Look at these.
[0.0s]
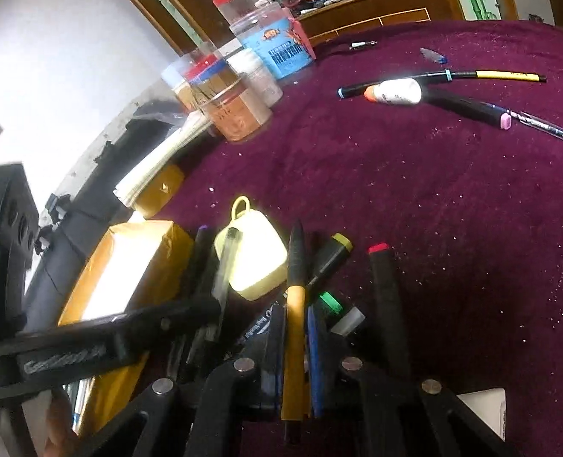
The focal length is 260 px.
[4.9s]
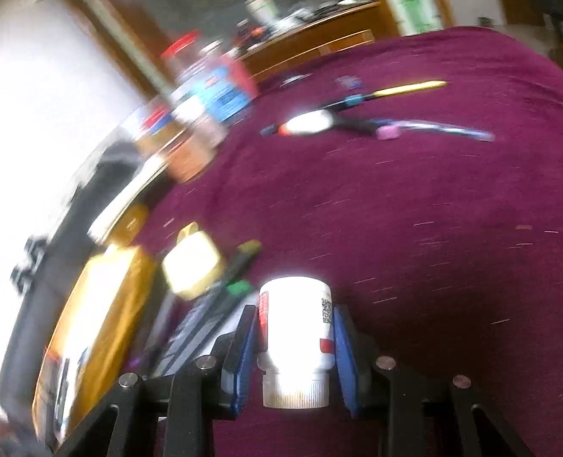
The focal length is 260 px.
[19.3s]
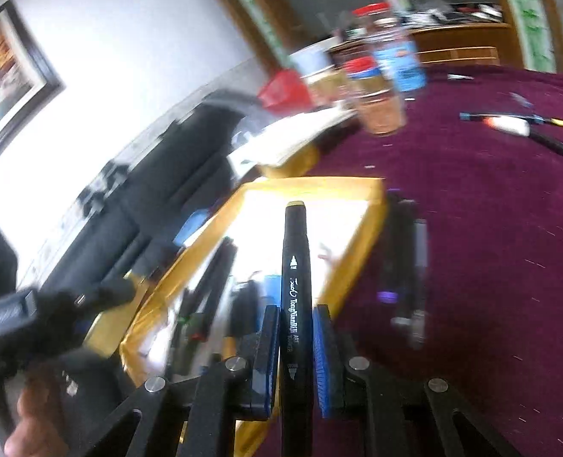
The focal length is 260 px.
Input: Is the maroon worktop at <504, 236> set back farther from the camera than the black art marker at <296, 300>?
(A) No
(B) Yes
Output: (B) Yes
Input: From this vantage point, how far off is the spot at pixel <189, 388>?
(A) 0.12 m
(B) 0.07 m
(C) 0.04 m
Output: (B) 0.07 m
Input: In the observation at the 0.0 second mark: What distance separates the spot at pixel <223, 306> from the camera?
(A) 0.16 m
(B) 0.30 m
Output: (A) 0.16 m
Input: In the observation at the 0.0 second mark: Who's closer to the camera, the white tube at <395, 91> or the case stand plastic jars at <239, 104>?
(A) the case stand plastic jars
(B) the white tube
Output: (B) the white tube
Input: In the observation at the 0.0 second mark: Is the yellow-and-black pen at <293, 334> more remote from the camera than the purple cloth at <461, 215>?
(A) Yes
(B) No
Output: (B) No
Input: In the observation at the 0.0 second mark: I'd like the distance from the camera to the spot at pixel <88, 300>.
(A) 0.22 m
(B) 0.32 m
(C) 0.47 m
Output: (B) 0.32 m
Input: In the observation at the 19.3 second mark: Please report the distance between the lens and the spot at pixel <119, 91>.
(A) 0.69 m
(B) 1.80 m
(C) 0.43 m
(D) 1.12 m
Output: (D) 1.12 m
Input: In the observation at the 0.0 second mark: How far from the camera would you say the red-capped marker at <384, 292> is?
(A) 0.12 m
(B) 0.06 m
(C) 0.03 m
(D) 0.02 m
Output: (A) 0.12 m
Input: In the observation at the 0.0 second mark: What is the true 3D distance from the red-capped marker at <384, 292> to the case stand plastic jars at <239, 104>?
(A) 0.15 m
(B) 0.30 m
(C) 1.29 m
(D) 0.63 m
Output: (B) 0.30 m
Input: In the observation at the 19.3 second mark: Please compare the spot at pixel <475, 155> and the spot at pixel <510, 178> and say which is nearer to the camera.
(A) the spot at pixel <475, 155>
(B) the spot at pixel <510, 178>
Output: (B) the spot at pixel <510, 178>
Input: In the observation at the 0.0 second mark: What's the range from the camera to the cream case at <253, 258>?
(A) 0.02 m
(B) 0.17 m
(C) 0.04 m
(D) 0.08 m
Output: (B) 0.17 m
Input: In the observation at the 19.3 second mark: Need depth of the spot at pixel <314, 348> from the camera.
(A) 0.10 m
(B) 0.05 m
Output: (A) 0.10 m
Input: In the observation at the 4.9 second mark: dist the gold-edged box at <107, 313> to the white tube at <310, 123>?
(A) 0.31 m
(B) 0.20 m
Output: (A) 0.31 m
